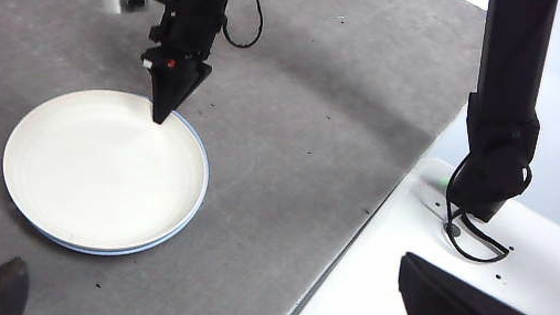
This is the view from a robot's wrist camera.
the white plate width, estimated - 8.8 in
